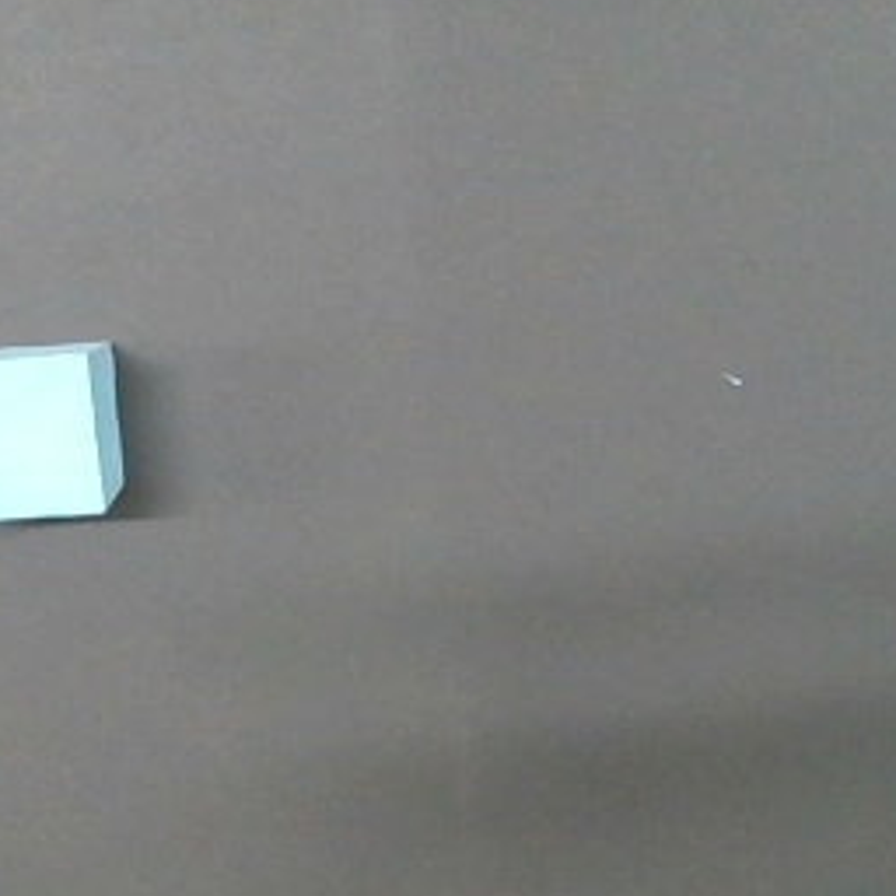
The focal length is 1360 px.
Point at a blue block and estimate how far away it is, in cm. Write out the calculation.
Location: (26, 435)
Endpoints: (22, 346), (36, 521)
Apparent size = sqrt((36 - 22)**2 + (521 - 346)**2) = 176 px
Real size ~ 6.4 cm
Distance = focal length * real size / apparent size = 1360 * 6.4 / 176 = 49.5 cm
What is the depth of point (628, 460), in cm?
56.7
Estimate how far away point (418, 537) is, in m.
0.574
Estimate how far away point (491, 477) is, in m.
0.568
